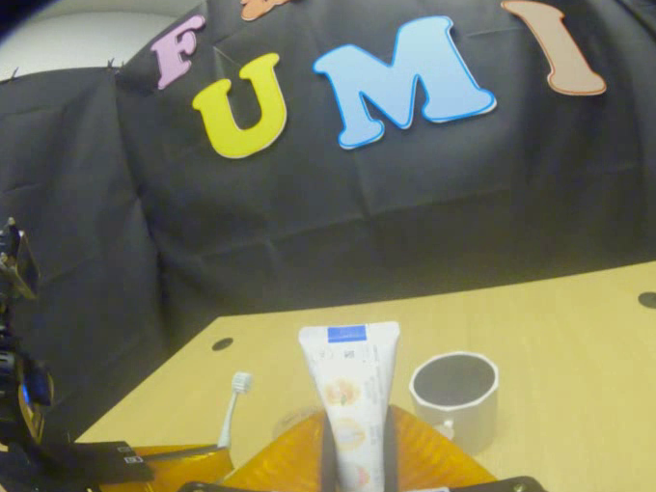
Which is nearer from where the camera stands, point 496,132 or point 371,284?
point 496,132

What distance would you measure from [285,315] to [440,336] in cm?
38.1

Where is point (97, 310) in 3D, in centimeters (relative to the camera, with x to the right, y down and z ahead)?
(-81.0, 21.4, 82.8)

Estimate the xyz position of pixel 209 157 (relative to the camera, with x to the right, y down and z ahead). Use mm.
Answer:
(-343, -296, 816)

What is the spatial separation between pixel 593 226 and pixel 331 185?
23.75 inches

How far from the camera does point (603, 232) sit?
1.533 ft

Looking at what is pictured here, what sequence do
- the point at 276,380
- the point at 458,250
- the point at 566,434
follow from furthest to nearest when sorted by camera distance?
1. the point at 458,250
2. the point at 276,380
3. the point at 566,434

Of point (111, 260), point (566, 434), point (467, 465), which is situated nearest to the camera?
point (467, 465)

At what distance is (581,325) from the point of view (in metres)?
0.320

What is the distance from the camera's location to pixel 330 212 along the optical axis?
72.1 centimetres

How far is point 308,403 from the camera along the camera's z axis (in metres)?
0.369

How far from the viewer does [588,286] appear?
0.400 metres

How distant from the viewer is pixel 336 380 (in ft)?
0.416

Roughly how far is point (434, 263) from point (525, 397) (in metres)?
0.427

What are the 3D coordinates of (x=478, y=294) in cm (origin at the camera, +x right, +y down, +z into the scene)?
(28.5, 9.9, 52.6)

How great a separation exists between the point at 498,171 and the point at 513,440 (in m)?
0.543

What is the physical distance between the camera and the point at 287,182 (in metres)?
0.745

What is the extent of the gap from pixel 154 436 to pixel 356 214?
0.650 meters

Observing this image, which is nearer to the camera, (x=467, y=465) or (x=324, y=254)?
(x=467, y=465)

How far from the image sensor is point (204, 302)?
0.998m

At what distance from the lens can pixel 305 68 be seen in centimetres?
64.0

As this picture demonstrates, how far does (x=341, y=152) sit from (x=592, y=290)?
0.602 meters

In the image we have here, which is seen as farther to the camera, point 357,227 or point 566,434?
point 357,227
